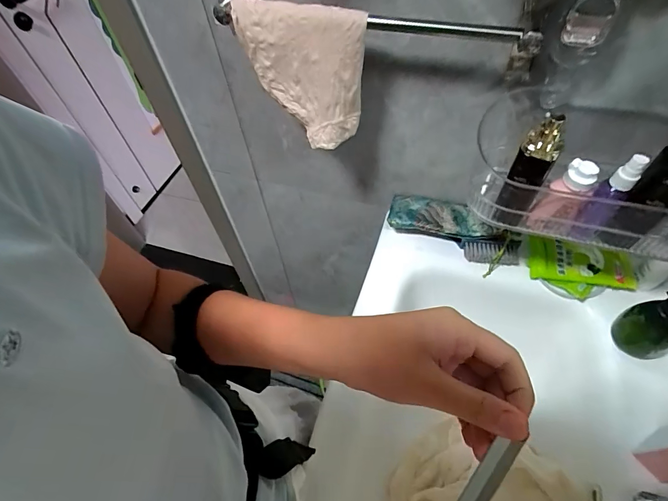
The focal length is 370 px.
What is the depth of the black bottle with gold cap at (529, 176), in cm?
42.7
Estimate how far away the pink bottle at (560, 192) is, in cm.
43.3
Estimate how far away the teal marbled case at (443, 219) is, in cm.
64.9
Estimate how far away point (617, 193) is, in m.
0.405
